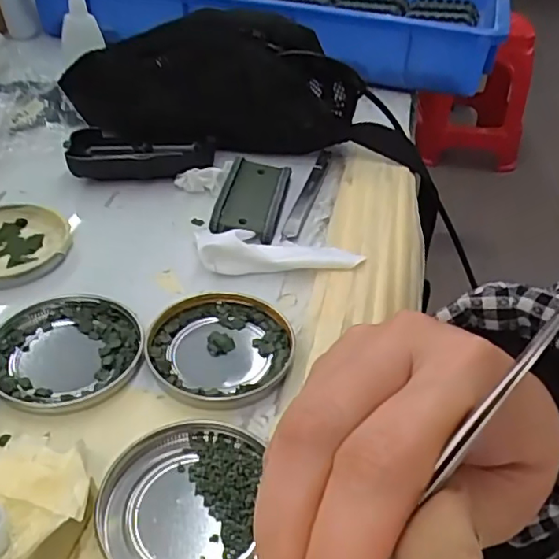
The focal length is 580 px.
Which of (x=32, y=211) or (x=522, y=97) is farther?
(x=522, y=97)

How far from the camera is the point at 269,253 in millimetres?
374

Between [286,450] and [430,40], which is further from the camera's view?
[430,40]

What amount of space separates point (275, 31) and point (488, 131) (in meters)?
2.035

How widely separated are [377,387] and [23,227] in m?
0.331

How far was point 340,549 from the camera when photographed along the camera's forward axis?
0.120 metres

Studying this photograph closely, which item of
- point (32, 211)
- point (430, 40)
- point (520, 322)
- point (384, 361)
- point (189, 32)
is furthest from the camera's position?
point (430, 40)

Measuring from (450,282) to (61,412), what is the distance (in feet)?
5.000

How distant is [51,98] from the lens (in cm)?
51.1

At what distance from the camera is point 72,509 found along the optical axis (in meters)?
0.211

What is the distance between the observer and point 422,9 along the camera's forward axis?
821mm

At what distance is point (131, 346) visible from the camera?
31.4cm

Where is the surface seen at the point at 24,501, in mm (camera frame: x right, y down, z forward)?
(-94, 81, 214)

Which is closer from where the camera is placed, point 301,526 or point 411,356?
point 301,526

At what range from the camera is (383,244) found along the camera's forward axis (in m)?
0.399

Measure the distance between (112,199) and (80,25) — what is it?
24.4cm

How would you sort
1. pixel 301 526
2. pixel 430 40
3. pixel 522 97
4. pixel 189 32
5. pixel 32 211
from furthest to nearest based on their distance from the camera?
pixel 522 97
pixel 430 40
pixel 189 32
pixel 32 211
pixel 301 526

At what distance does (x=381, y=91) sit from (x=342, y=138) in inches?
6.91

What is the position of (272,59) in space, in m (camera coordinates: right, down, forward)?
(-0.006, -0.173, 0.457)

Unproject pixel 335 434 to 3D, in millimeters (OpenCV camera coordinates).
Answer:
(13, 35, 132)

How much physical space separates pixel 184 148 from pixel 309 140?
105 millimetres

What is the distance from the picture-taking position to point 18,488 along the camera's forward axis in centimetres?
21.7

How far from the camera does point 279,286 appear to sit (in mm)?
370
